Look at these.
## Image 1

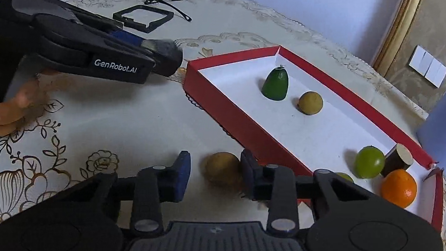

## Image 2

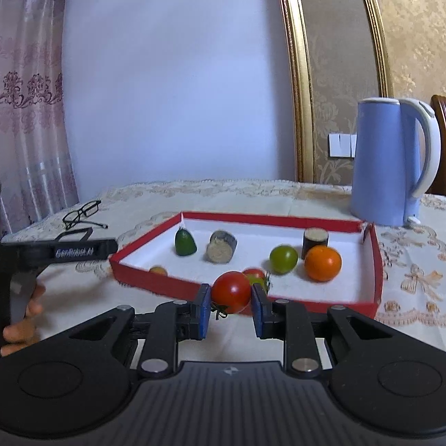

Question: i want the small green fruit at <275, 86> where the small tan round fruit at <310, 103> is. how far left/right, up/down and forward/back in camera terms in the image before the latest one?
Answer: Right 4.1 centimeters, down 2.0 centimeters, back 1.1 centimeters

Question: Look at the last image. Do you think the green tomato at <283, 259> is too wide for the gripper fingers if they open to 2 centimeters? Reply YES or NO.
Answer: YES

